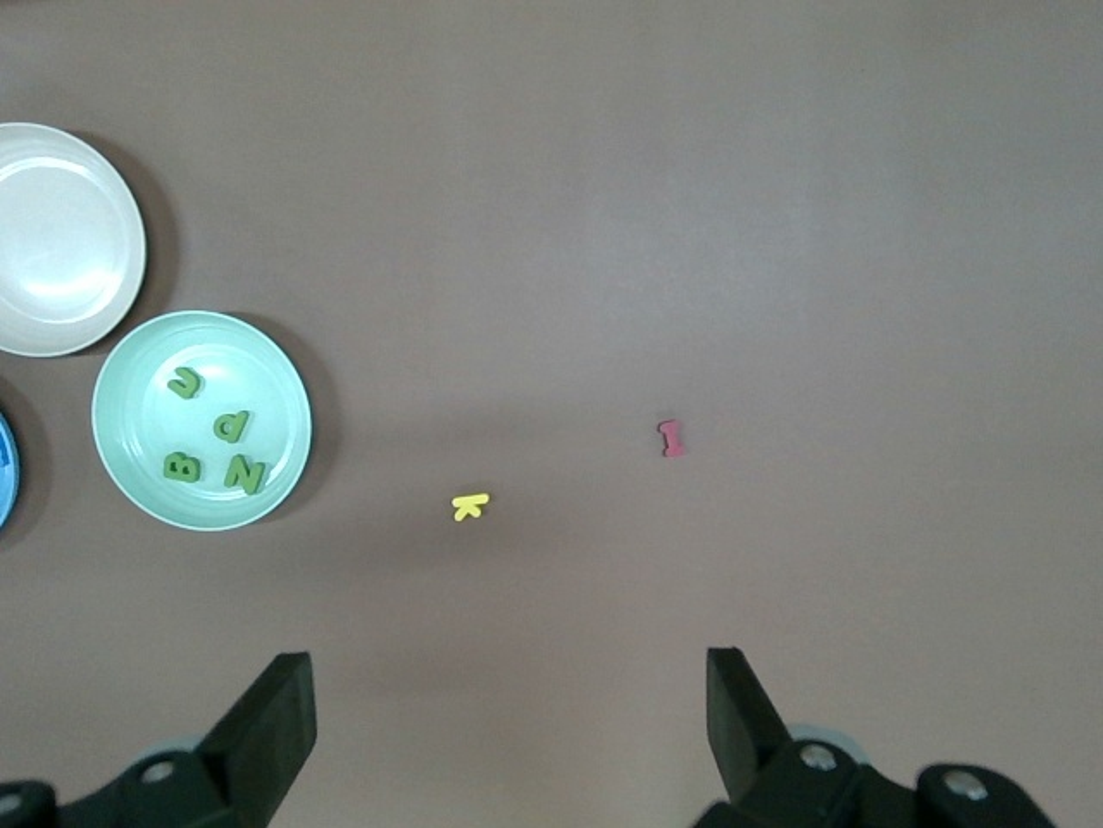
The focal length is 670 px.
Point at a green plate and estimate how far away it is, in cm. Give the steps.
Location: (200, 406)
Endpoints: (92, 421), (311, 421)
Size in pixels = 311 - 92 = 219 px
Real size ≈ 19.6 cm
Depth = focal length * real size / size in pixels = 670 * 19.6 / 219 = 60.0 cm
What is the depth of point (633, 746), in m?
0.649
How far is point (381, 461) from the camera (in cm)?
61.8
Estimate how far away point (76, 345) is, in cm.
58.6
